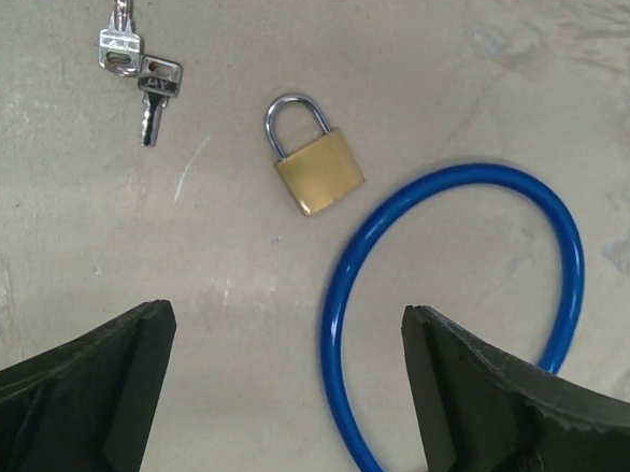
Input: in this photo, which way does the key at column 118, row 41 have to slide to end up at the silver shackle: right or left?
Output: Right.
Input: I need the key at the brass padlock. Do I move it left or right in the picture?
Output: Right.
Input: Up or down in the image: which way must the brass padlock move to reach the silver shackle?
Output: Up.
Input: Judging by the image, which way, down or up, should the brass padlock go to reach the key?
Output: Up.
